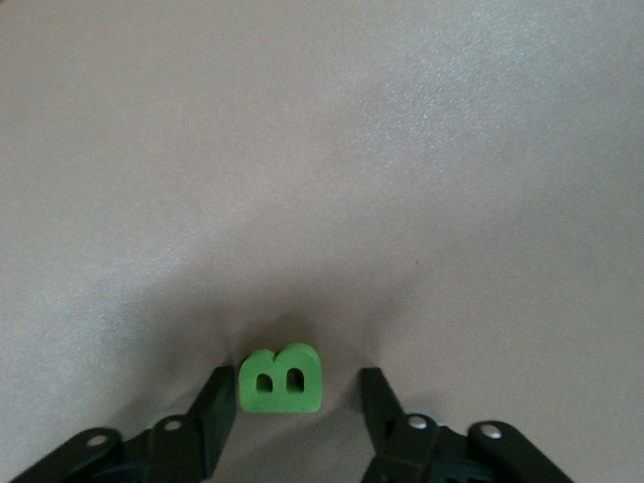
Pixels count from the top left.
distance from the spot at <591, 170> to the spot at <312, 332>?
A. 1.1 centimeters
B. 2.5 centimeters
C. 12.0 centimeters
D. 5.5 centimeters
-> C.
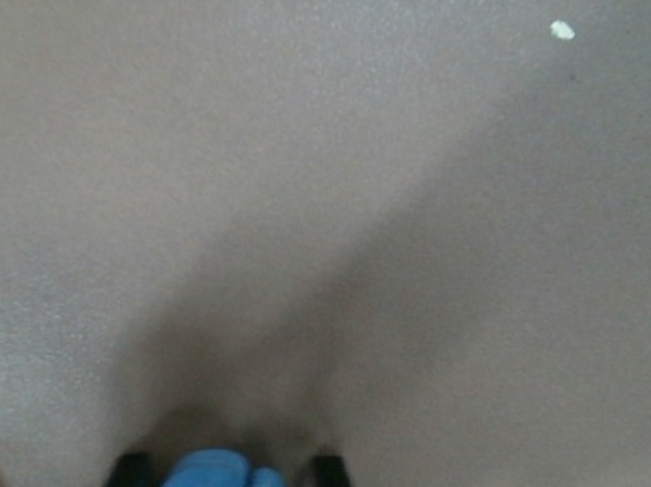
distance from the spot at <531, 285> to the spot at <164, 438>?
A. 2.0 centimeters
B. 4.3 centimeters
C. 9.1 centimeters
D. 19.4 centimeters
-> C.
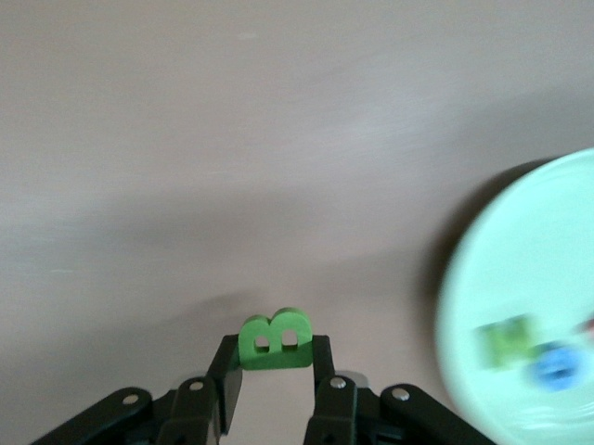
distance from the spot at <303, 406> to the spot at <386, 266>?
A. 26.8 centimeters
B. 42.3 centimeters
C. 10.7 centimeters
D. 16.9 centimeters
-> C.
